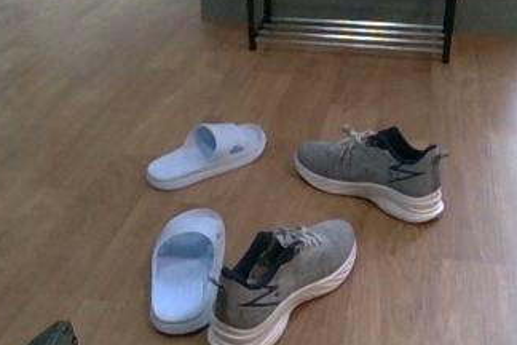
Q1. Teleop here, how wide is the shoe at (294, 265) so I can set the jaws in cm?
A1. 8.8

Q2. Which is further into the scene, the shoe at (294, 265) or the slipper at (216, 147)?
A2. slipper

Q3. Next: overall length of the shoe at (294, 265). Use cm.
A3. 23.5

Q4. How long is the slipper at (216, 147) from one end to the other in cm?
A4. 21.4

